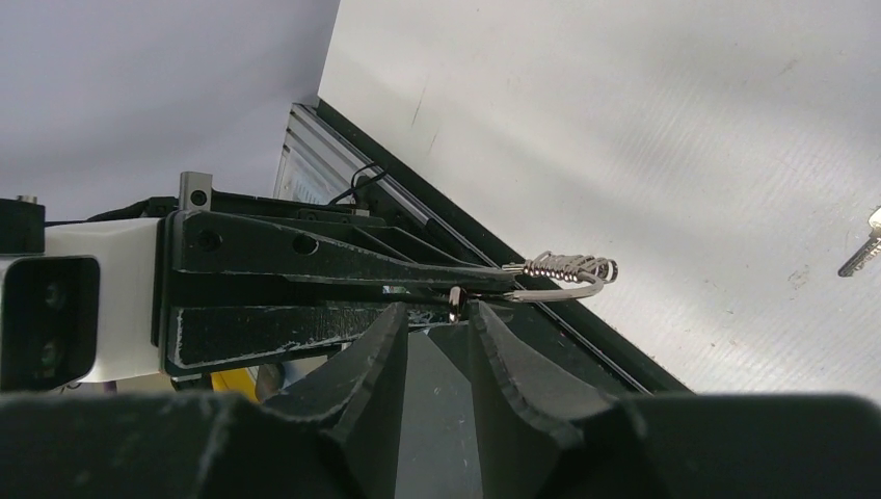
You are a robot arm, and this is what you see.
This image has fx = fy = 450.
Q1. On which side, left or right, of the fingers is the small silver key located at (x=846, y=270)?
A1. right

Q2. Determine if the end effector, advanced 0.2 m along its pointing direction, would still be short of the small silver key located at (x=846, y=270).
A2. No.

